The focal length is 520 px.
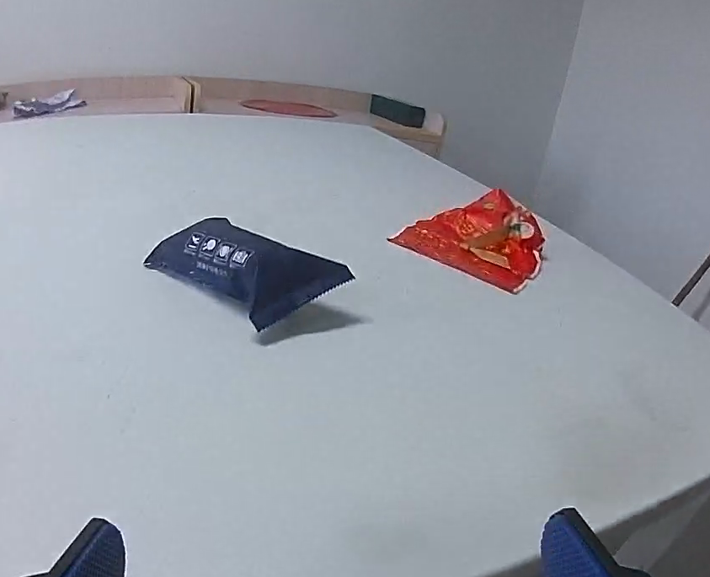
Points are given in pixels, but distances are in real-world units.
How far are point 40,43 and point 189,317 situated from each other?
5.210ft

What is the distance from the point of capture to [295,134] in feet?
3.469

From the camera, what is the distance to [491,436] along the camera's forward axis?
0.903 feet

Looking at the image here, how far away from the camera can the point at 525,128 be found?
2.263 meters

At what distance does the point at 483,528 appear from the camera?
0.212 metres

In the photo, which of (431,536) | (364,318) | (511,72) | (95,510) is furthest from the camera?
(511,72)

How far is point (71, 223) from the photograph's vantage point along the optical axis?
17.91 inches

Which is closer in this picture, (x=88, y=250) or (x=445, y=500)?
(x=445, y=500)

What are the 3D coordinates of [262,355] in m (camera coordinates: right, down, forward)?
(-0.055, 0.040, 0.305)

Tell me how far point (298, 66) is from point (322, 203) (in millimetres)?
1338

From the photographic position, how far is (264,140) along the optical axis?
0.943m

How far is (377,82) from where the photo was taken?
1897 millimetres

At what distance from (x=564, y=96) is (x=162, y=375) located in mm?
2464

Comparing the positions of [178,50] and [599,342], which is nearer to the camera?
[599,342]

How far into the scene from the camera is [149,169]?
65.9 cm

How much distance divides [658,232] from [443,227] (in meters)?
1.681

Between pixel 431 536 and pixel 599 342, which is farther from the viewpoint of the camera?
pixel 599 342

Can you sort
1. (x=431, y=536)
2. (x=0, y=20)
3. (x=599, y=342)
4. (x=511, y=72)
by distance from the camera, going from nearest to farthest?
(x=431, y=536), (x=599, y=342), (x=0, y=20), (x=511, y=72)

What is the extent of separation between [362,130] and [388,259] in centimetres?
88.7

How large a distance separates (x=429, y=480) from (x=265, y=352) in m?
0.129

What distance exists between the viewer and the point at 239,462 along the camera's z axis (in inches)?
8.82

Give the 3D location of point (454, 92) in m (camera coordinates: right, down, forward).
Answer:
(0.414, -0.830, 2.041)

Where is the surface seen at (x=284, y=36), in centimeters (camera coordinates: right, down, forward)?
(-23.5, -90.1, 167.4)
